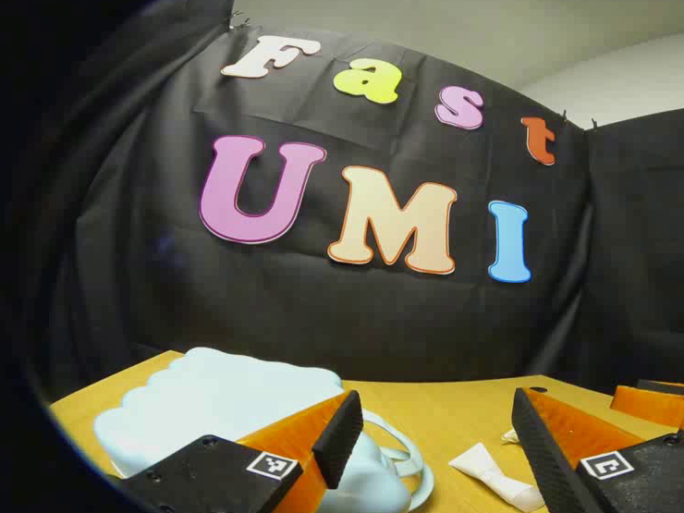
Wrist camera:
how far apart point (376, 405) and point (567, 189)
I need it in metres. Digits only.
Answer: 1.021
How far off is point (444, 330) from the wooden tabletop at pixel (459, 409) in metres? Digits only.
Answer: 0.280
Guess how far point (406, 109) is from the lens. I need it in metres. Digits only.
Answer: 0.789
